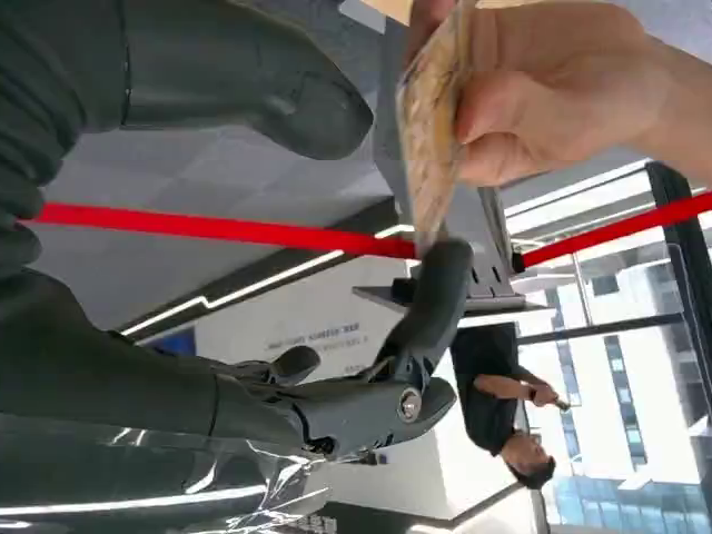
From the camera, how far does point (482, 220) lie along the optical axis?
1.322m

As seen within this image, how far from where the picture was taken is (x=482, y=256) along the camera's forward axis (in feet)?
4.102

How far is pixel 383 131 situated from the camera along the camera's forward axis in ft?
4.508

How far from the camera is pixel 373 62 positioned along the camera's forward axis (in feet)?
5.829

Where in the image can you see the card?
[429,111]
